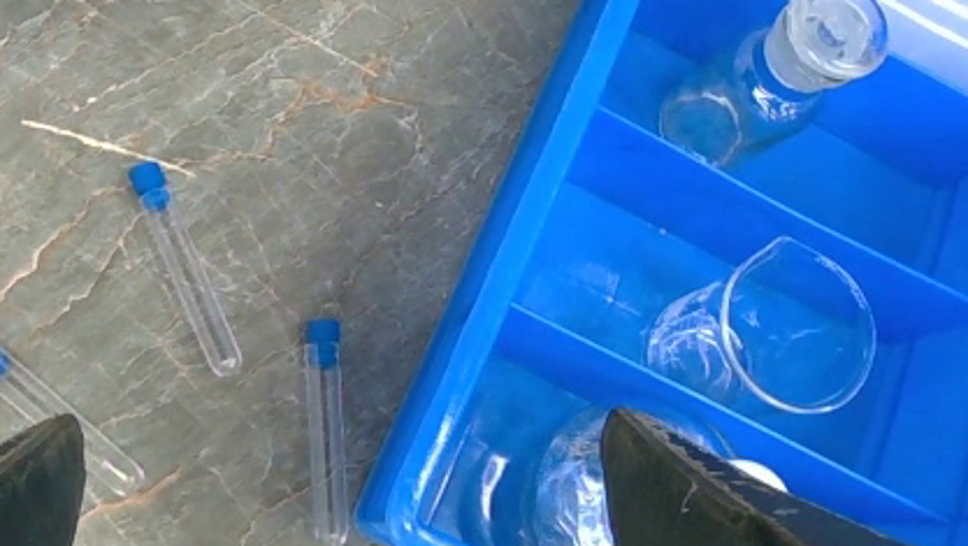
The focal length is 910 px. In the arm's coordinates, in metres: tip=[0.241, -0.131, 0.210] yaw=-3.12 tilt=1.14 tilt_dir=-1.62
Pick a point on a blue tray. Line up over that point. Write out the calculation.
Blue tray: pixel (934, 191)
Where the gripper would land: (269, 508)
Error right in the image: about 0.297 m
Error up in the image: about 0.139 m
Image right, in the arm's axes = (cos(yaw), sin(yaw)) = (cos(-3.12), sin(-3.12)) = (-1.000, -0.022)
Image up, in the arm's axes = (-sin(yaw), cos(yaw)) = (0.022, -1.000)
Move = error right * image right + error up * image up = 0.297 * (-1.000, -0.022) + 0.139 * (0.022, -1.000) = (-0.294, -0.146) m
New position = tip + move = (0.241, -0.131) + (-0.294, -0.146) = (-0.053, -0.277) m
Length of the move = sqrt((-0.294)^2 + (-0.146)^2) = 0.328 m
Lined up before moving (within 0.02 m)? 0.328 >= 0.02, so no
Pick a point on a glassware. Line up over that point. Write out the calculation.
Glassware: pixel (760, 94)
Where the gripper would land: (269, 508)
Error right in the image: about 0.178 m
Error up in the image: about 0.149 m
Image right, in the arm's axes = (cos(yaw), sin(yaw)) = (cos(-3.12), sin(-3.12)) = (-1.000, -0.022)
Image up, in the arm's axes = (-sin(yaw), cos(yaw)) = (0.022, -1.000)
Move = error right * image right + error up * image up = 0.178 * (-1.000, -0.022) + 0.149 * (0.022, -1.000) = (-0.175, -0.153) m
New position = tip + move = (0.241, -0.131) + (-0.175, -0.153) = (0.066, -0.284) m
Length of the move = sqrt((-0.175)^2 + (-0.153)^2) = 0.232 m
Lined up before moving (within 0.02 m)? 0.232 >= 0.02, so no
